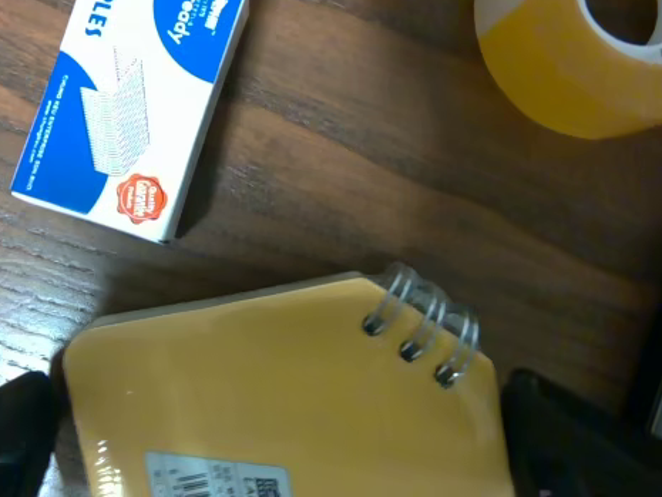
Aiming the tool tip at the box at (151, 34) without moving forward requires two centimetres to the left and seven centimetres up.
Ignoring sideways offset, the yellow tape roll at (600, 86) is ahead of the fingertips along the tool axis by two centimetres.
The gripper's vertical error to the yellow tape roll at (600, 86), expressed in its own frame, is six centimetres up.
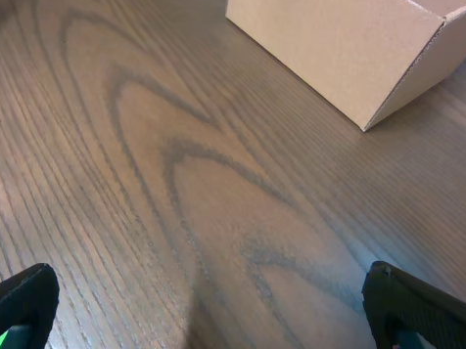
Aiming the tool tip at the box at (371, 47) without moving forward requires twelve centimetres to the right and six centimetres up.
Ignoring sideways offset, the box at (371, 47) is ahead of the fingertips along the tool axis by seventeen centimetres.
